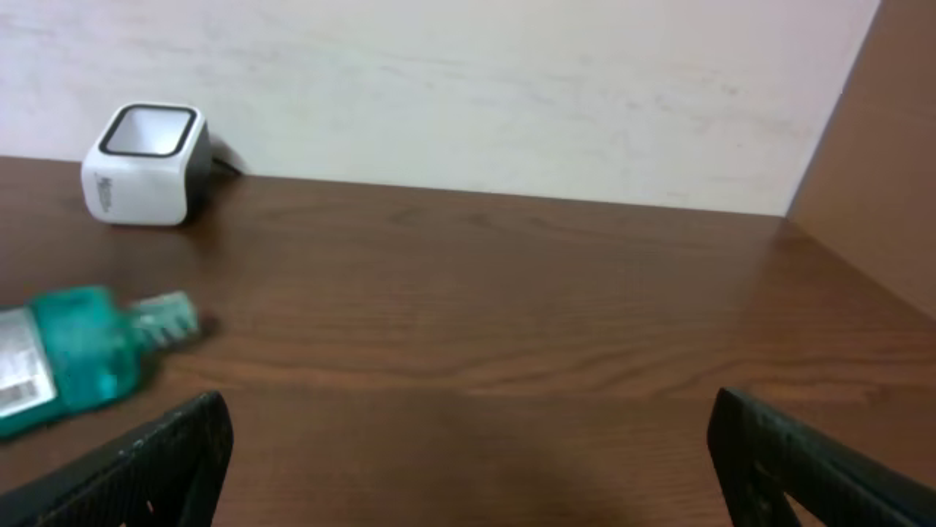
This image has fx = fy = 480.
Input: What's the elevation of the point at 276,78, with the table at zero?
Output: 11.5cm
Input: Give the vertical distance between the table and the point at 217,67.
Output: 12.1cm
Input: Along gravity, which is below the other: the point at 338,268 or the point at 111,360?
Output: the point at 338,268
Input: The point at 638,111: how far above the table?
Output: 11.7cm
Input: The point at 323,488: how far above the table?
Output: 0.0cm
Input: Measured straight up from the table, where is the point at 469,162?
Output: 3.7cm
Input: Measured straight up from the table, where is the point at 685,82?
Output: 15.5cm
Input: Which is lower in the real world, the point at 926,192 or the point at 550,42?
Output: the point at 926,192
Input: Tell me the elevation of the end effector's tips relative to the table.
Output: 15.9cm
